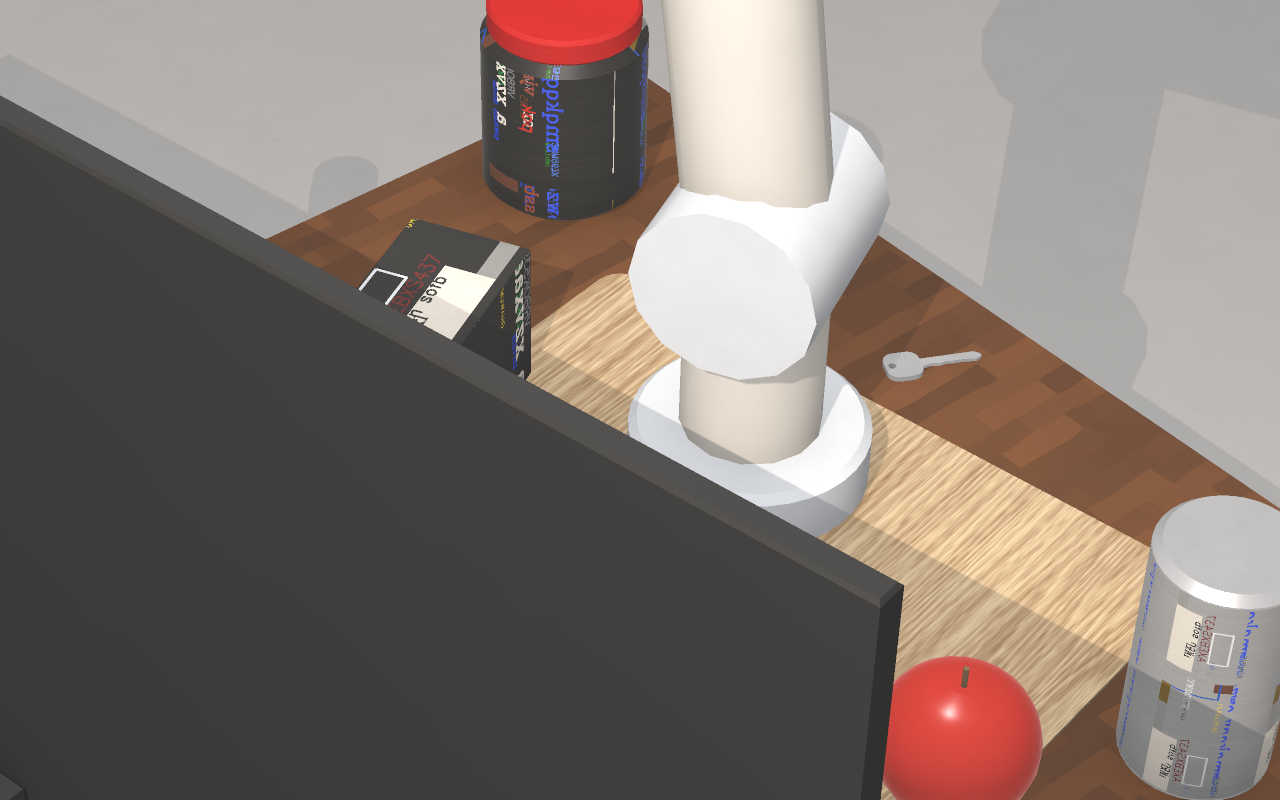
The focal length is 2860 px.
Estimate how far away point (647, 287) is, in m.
1.25
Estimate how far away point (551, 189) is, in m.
1.49
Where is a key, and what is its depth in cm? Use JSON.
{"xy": [915, 366], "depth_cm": 141.9}
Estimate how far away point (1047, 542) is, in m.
1.33
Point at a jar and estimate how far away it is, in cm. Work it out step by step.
Pixel: (564, 104)
Edges: (481, 110), (646, 110)
Apparent span = 646 - 481 = 165 px
Actual span ≈ 8.6 cm
Distance = focal length · actual span / apparent span = 2860 · 8.6 / 165 = 149.1 cm
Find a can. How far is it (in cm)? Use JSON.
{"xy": [1206, 651], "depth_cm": 114.9}
